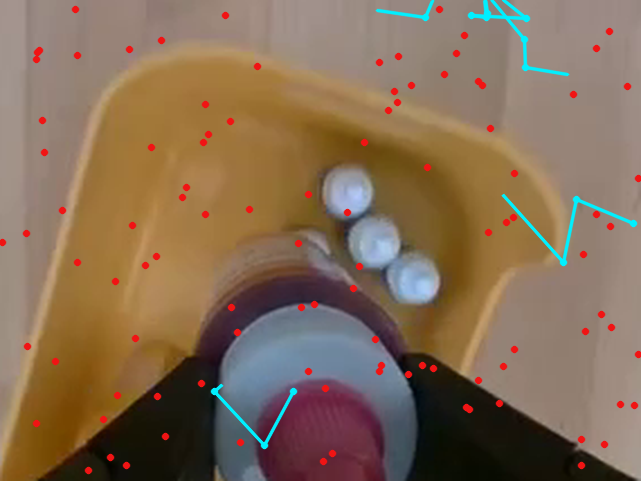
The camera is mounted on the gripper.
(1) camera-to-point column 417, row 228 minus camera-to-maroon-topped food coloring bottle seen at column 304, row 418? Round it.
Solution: By about 21 centimeters.
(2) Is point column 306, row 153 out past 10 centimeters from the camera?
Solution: Yes
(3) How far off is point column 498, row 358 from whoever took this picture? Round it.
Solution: Depth: 31 centimeters.
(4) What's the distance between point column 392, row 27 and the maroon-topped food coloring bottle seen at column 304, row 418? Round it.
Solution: I get 23 centimeters.
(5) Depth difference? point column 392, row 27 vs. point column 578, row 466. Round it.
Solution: Around 22 centimeters deeper.
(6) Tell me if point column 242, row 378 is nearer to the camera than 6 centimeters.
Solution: No
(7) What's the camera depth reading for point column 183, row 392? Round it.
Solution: Maybe 9 centimeters.
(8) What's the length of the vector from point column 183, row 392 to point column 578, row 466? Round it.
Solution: Close to 5 centimeters.
